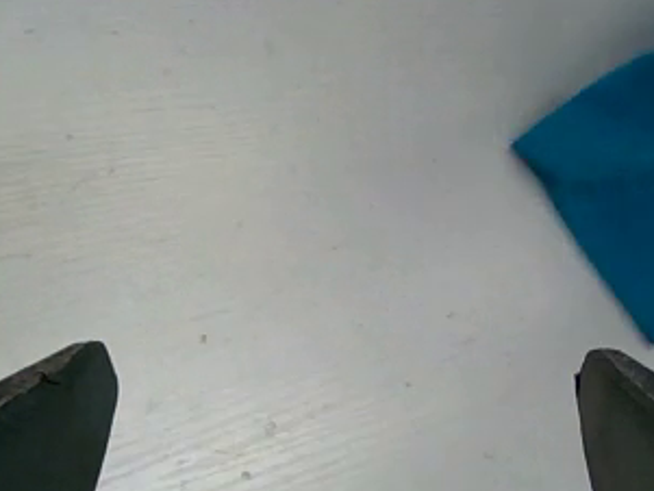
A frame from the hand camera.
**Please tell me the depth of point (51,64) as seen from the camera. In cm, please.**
roughly 30.2 cm

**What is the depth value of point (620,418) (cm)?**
roughly 12.3 cm

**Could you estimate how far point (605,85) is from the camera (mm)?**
roughly 398 mm

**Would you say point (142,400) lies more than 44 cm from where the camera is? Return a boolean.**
false

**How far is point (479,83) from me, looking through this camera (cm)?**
roughly 39.5 cm

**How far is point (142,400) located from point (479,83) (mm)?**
roughly 208 mm

